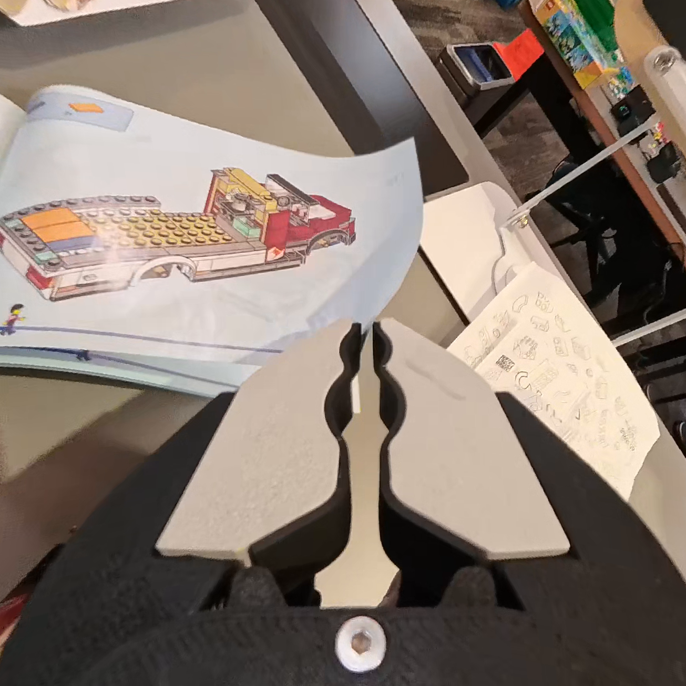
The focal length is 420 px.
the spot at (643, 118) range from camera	1218 mm
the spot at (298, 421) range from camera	88 mm
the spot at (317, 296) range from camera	155 mm
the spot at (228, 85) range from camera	288 mm
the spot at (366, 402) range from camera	250 mm
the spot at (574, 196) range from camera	1944 mm
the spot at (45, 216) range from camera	158 mm
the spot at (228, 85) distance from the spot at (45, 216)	182 mm
